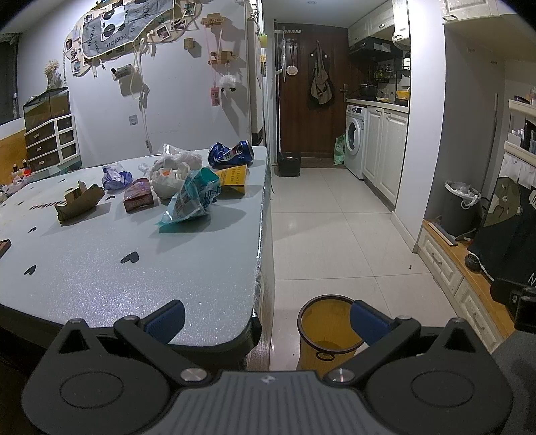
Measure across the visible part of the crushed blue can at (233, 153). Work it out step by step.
True size ≈ 10.5 cm
Endpoints: (207, 157), (253, 151)
Size in pixels = √((253 − 207)² + (157 − 151)²) = 46 px
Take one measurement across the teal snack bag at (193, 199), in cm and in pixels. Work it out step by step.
True size ≈ 8.9 cm
Endpoints: (176, 223), (213, 171)
Size in pixels = √((213 − 176)² + (223 − 171)²) = 64 px
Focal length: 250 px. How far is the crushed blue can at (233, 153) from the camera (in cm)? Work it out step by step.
Distance = focal length × true size ÷ size in pixels = 250 × 10.5 ÷ 46 = 57.1 cm
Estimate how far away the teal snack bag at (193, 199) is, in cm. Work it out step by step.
Distance = focal length × true size ÷ size in pixels = 250 × 8.9 ÷ 64 = 34.8 cm
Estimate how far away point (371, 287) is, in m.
1.247
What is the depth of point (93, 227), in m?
0.352
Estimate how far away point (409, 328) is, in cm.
8.2
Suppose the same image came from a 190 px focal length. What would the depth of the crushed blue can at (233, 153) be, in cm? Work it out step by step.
Distance = focal length × true size ÷ size in pixels = 190 × 10.5 ÷ 46 = 43.4 cm
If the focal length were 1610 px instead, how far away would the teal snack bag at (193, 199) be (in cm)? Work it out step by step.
Distance = focal length × true size ÷ size in pixels = 1610 × 8.9 ÷ 64 = 223.9 cm
